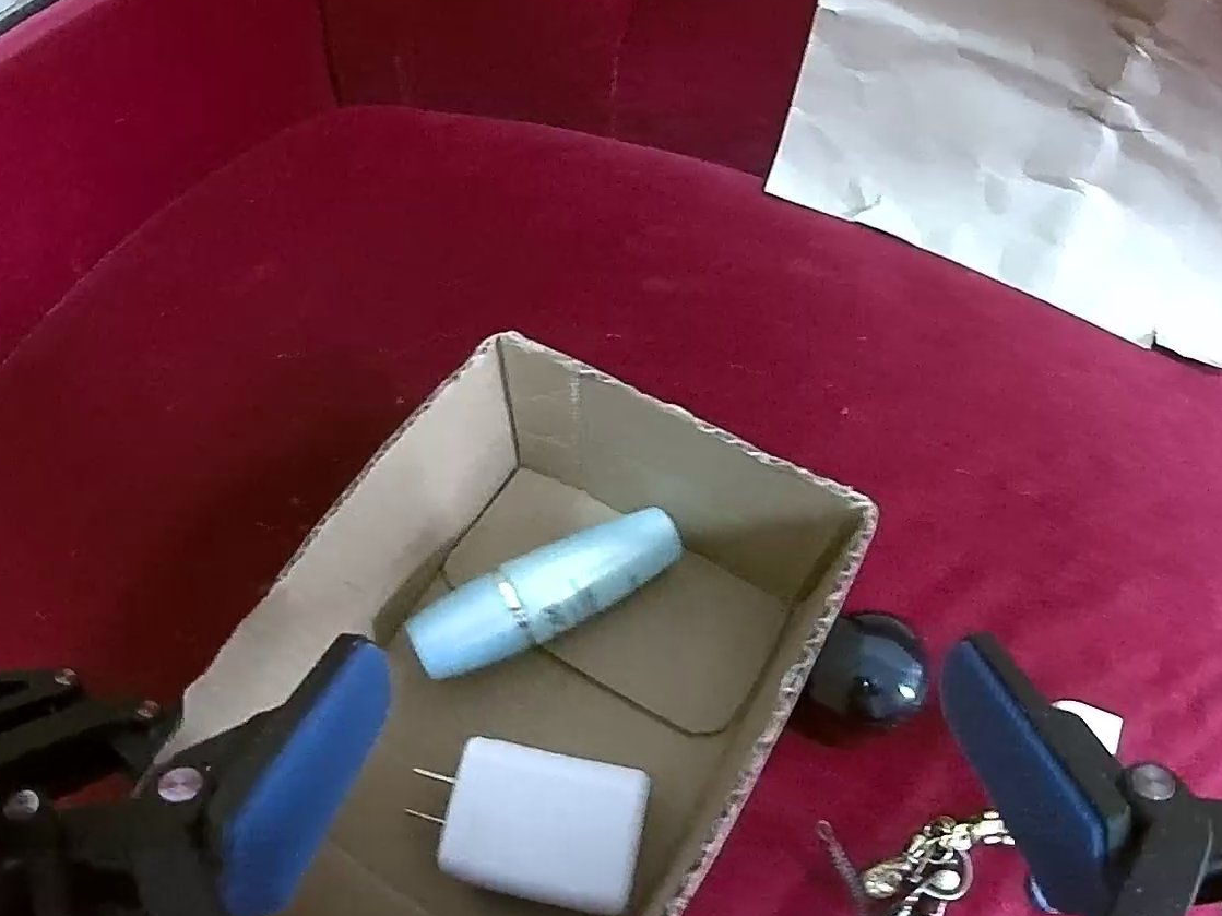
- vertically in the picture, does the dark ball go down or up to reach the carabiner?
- Down.
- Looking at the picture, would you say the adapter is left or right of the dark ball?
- Left.
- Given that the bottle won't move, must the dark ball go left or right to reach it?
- Left.
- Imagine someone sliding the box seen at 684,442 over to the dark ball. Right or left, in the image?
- Right.
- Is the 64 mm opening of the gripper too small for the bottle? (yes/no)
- No.
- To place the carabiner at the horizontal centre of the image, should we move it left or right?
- Left.
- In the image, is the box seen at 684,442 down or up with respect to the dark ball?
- Up.
